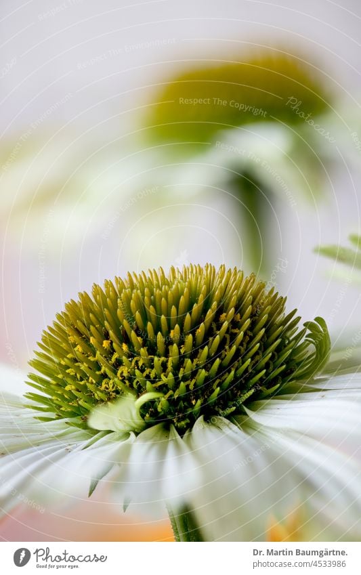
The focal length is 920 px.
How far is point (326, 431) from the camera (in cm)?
10.7
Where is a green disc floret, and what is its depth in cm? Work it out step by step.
Position in the image: (175, 347)
Opposite edges: (30, 364), (325, 331)
Size in pixels = √((325 - 30)² + (364 - 331)²) = 297 px
Actual size ≈ 3.4 cm
Distance from the camera = focal length · actual size / size in pixels = 920 · 3.4 / 297 = 10.5 cm
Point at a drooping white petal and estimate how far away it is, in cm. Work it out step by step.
Position in the image: (238, 482)
Opposite edges: (219, 417), (255, 539)
Size in pixels = √((255 - 219)² + (539 - 417)²) = 127 px
Actual size ≈ 1.5 cm
Distance from the camera = focal length · actual size / size in pixels = 920 · 1.5 / 127 = 10.9 cm
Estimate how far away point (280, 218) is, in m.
0.123
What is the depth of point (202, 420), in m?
0.103
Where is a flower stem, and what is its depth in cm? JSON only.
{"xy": [184, 525], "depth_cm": 11.1}
